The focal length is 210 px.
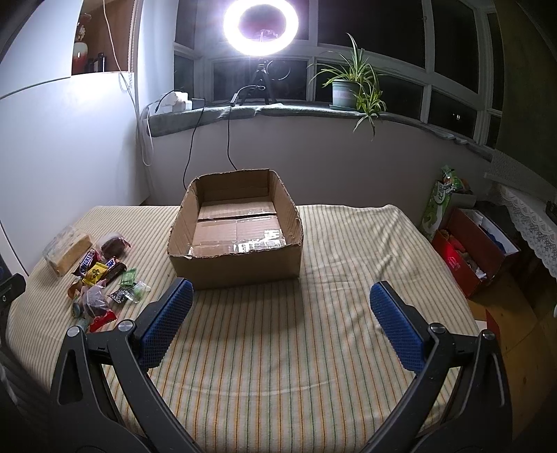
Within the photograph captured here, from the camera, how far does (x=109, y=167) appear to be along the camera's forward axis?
51.2 cm

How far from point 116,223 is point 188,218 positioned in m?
0.212

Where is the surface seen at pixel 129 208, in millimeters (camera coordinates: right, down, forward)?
(-366, -27, 427)

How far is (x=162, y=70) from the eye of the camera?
661 mm

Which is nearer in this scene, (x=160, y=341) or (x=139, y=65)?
(x=160, y=341)

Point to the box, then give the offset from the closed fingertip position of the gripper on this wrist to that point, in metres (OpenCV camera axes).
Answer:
(236,229), offset (-0.076, -0.019, 0.238)

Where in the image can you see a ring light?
(261, 25)

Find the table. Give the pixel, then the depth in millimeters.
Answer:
[313, 348], 190 millimeters

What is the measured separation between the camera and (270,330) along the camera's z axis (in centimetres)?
21.2

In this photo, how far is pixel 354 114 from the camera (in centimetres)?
60.3

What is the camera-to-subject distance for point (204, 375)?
0.159 metres

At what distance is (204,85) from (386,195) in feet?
4.175

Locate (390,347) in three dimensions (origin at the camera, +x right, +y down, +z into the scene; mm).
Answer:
(121, 139, 181)

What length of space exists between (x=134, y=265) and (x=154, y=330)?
0.288m

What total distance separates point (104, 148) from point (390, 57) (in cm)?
166.7

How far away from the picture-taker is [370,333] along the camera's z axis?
0.656ft

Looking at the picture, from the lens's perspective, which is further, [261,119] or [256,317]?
[261,119]

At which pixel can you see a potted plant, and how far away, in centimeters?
(348, 87), 59.1 centimeters

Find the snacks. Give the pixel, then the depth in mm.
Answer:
[101,278], 227 mm

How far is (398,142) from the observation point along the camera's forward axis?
63.8 cm

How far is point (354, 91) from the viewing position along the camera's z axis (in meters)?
0.593

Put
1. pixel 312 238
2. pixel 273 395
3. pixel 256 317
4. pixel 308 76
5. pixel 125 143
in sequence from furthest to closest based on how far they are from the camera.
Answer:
pixel 308 76
pixel 125 143
pixel 312 238
pixel 256 317
pixel 273 395
